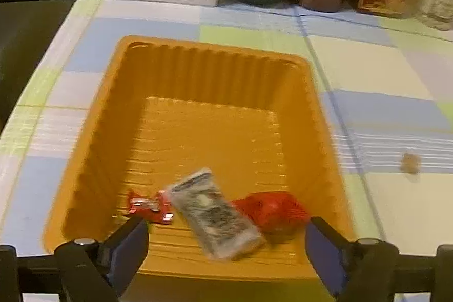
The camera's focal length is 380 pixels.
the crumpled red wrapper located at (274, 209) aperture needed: 3.8 cm.
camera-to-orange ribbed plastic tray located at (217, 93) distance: 43.9 cm.
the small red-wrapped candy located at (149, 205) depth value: 31.3 cm.
